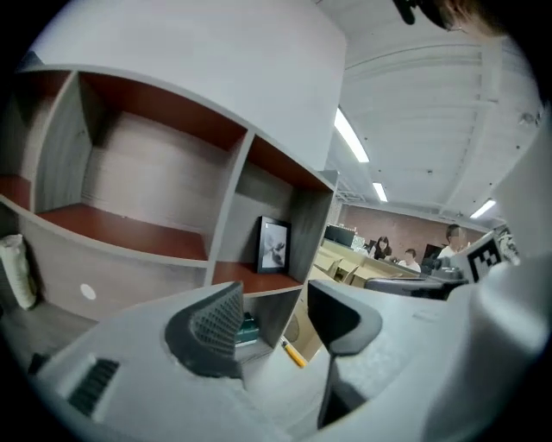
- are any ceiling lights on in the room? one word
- Yes
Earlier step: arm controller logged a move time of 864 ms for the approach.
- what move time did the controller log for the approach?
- 864 ms
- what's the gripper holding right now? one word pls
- Nothing
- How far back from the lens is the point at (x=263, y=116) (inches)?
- 11.6 in.
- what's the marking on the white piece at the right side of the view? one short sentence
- It has a black and white square marker pattern, like a fiducial tag.
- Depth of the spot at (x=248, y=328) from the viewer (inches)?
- 13.3 in.
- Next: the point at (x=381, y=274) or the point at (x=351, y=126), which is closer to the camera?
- The point at (x=351, y=126).
